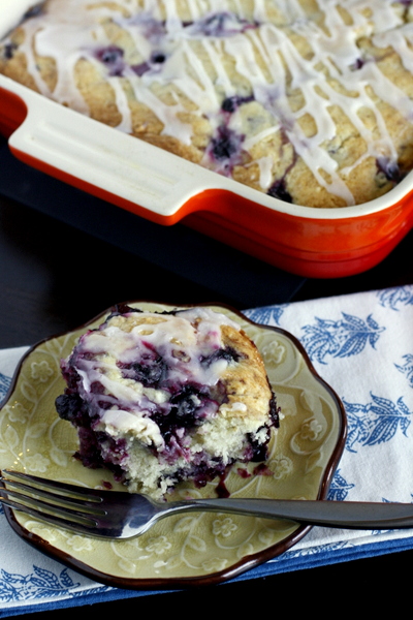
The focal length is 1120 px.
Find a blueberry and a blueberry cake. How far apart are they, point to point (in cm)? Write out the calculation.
Blueberry: at (221, 355), depth ≈ 44.9 cm
Blueberry cake: at (167, 398), depth ≈ 43.4 cm
Gap across the image ≈ 2.6 cm
Depth gap = 44.9 − 43.4 = 1.5 cm
Straight-line distance = √(gap across the image² + depth gap²) = √(2.6² + 1.5²) = 3.0 cm
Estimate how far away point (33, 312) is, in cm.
53.6
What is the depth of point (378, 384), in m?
0.489
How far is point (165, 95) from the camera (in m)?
0.570
